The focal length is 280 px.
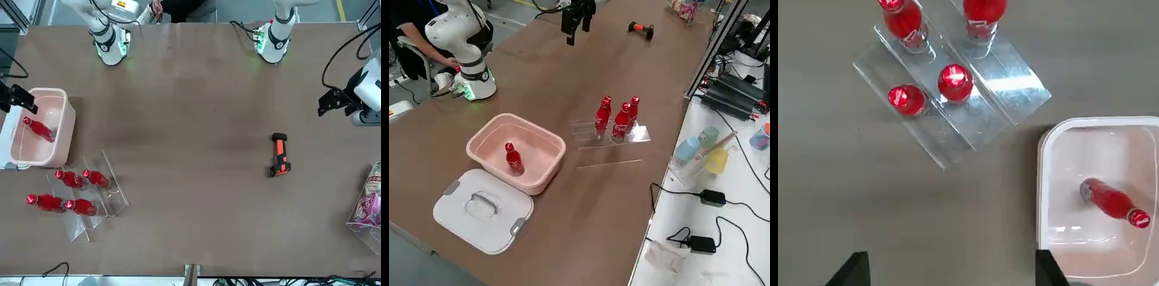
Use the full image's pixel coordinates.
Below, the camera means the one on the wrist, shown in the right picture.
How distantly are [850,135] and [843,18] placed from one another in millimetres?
239

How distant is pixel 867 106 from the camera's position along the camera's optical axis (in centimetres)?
60.4

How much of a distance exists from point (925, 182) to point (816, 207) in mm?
255

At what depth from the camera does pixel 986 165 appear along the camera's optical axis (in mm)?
618

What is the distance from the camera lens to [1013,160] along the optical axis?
0.62m

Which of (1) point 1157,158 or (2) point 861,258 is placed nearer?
(2) point 861,258

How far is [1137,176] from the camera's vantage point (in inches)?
22.79

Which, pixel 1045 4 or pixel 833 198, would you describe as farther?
pixel 833 198

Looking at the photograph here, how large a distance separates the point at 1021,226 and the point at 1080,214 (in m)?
0.14

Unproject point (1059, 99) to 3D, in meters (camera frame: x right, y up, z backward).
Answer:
(0.193, 0.093, -0.601)

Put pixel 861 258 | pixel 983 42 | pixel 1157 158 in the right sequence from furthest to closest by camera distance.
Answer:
pixel 1157 158 → pixel 983 42 → pixel 861 258

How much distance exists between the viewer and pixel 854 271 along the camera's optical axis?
11.9 centimetres

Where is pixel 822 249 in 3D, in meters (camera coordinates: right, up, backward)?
(-0.338, -0.248, -0.641)

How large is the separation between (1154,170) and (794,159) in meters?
0.74

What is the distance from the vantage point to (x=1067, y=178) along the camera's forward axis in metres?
0.62

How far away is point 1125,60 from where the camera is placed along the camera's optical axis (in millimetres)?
591

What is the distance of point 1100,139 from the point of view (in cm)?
60.6
